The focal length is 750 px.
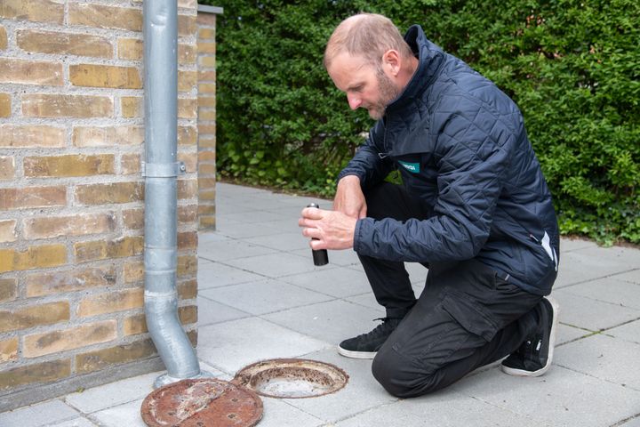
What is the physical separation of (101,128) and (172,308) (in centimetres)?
75

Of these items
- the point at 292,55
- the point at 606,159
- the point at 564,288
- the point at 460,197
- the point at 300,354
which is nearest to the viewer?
the point at 460,197

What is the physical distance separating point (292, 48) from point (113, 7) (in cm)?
575

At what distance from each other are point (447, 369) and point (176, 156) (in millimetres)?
1341

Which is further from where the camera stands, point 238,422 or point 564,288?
point 564,288

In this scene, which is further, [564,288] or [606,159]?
[606,159]

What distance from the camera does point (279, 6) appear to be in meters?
8.52

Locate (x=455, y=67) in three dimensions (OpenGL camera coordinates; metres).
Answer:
(0.53, 0.57, -2.91)

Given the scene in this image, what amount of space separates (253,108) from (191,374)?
6098 mm

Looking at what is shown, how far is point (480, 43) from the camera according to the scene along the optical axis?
652cm

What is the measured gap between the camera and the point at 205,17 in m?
5.99

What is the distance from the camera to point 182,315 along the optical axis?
125 inches

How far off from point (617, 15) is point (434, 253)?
3.82m

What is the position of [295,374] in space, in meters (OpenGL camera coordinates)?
(-0.10, -0.68, -3.18)

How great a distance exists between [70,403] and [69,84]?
3.85ft

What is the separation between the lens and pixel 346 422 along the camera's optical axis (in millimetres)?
2676

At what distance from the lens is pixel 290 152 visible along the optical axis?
897 cm

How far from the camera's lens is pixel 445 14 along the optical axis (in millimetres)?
6777

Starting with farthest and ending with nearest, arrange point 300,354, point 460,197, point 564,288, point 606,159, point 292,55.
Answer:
point 292,55
point 606,159
point 564,288
point 300,354
point 460,197

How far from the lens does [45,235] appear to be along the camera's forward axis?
2.69 metres

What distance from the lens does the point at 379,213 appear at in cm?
342

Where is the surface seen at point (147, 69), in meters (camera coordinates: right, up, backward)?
(-0.64, 0.53, -2.76)

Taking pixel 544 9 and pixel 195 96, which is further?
pixel 544 9
